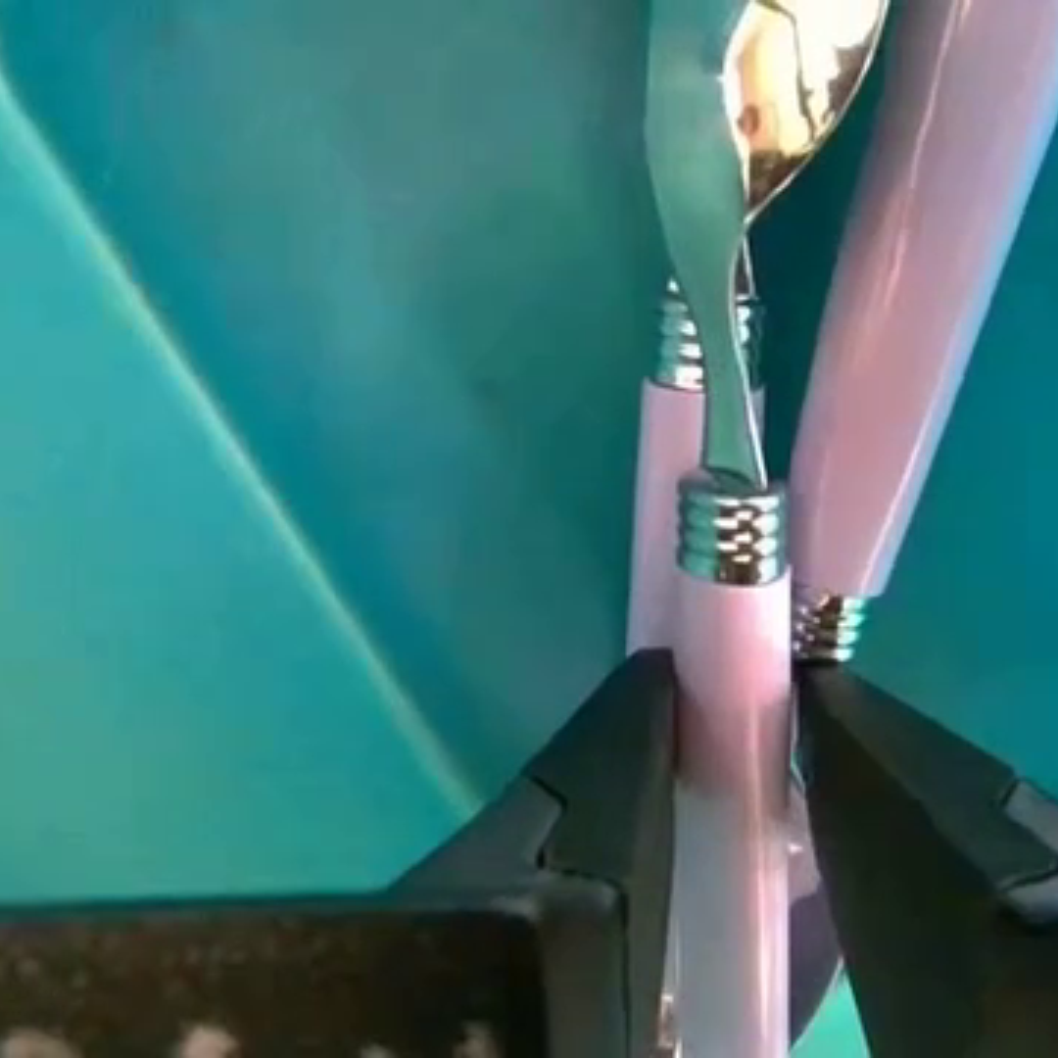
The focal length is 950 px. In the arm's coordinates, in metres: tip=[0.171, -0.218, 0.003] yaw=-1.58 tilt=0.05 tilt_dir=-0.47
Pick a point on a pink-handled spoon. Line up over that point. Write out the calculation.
Pink-handled spoon: pixel (721, 636)
Spot straight below the gripper: (759, 689)
Error right in the picture ≈ -0.005 m
Error up in the picture ≈ 0.012 m
Picture right, in the arm's axes = (cos(yaw), sin(yaw)) = (cos(-1.58), sin(-1.58)) = (-0.009, -1.000)
Picture up, in the arm's axes = (-sin(yaw), cos(yaw)) = (1.000, -0.009)
Move = error right × picture right + error up × picture up = -0.005 × (-0.009, -1.000) + 0.012 × (1.000, -0.009) = (0.012, 0.005) m
New position = tip + move = (0.171, -0.218) + (0.012, 0.005) = (0.183, -0.213) m
Distance to move = √(0.012² + 0.005²) = 0.013 m
Lined up before the move (within 0.02 m)? 0.013 < 0.02, so yes
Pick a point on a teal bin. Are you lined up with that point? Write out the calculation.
Teal bin: pixel (151, 442)
Spot straight below the gripper: (759, 689)
Error right in the picture ≈ -0.071 m
Error up in the picture ≈ 0.026 m
Picture right, in the arm's axes = (cos(yaw), sin(yaw)) = (cos(-1.58), sin(-1.58)) = (-0.009, -1.000)
Picture up, in the arm's axes = (-sin(yaw), cos(yaw)) = (1.000, -0.009)
Move = error right × picture right + error up × picture up = -0.071 × (-0.009, -1.000) + 0.026 × (1.000, -0.009) = (0.027, 0.071) m
New position = tip + move = (0.171, -0.218) + (0.027, 0.071) = (0.198, -0.147) m
Distance to move = √(0.027² + 0.071²) = 0.076 m
Lined up (within 0.02 m)? 0.076 ≥ 0.02, so no
